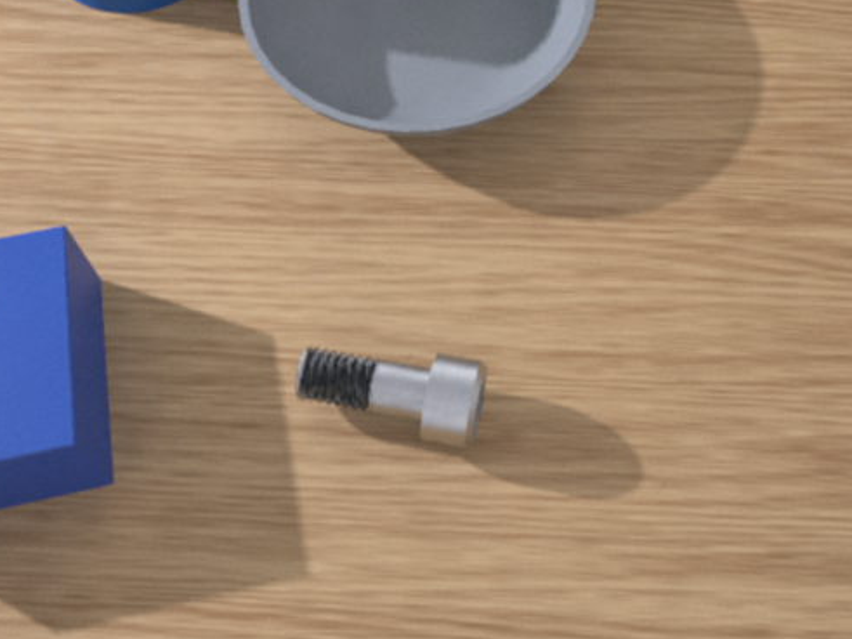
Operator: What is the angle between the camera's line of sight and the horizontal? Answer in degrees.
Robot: 65 deg
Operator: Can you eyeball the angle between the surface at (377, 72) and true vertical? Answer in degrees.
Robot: 90 deg
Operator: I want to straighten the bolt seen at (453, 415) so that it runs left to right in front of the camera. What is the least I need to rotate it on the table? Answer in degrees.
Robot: 13 deg
